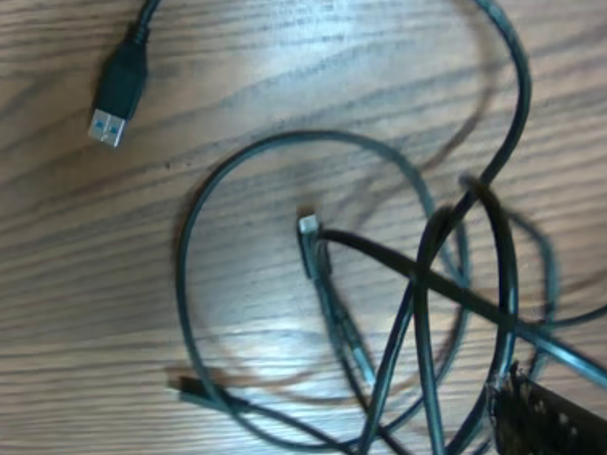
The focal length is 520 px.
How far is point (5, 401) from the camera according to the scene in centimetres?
23.9

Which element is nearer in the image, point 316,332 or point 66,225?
point 66,225

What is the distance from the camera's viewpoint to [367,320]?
0.827ft

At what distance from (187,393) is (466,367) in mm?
137

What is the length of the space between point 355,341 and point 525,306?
83 millimetres

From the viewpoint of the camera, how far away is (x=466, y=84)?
8.66 inches

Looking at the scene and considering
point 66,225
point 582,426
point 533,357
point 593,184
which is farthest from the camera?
point 533,357

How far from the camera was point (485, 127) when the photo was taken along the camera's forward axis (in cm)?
22.7

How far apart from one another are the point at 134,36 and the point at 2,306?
134mm

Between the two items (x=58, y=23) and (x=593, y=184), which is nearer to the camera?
(x=58, y=23)

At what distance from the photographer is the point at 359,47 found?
8.19 inches

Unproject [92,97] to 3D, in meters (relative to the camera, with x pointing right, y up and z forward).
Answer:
(-0.084, 0.052, 0.198)

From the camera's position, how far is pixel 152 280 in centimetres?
22.9

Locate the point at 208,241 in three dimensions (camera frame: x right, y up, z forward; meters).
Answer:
(-0.042, -0.006, 0.226)

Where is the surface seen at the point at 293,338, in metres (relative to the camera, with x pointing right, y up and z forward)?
(-0.005, -0.052, 0.249)

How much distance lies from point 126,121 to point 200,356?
0.376 ft

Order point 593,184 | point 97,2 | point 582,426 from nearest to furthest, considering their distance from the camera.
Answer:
point 582,426
point 97,2
point 593,184

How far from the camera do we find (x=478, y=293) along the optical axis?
255mm

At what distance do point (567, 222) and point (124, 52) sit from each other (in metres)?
0.205

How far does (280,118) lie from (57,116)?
0.090 metres

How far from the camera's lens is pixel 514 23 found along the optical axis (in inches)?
8.42

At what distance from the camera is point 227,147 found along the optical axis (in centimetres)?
21.4

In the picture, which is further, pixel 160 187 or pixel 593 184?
pixel 593 184
